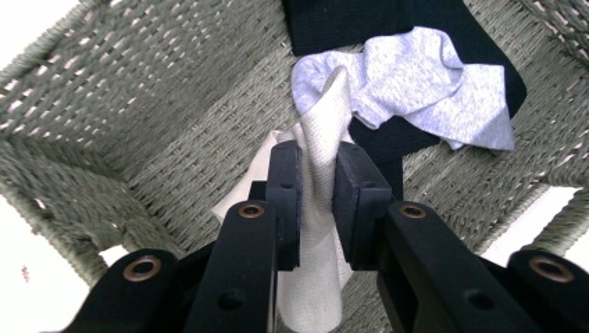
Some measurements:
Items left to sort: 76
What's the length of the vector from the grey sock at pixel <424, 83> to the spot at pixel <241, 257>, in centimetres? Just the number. 23.1
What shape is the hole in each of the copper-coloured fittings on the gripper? Round
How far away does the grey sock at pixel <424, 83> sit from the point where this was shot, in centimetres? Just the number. 24.1
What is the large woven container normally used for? Storing or carrying things
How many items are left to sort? There are 76 items left to sort.
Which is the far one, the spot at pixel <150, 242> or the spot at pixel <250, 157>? spot at pixel <250, 157>
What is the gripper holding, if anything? The gripper is holding a cream-coloured piece of fabric that looks like a sock.
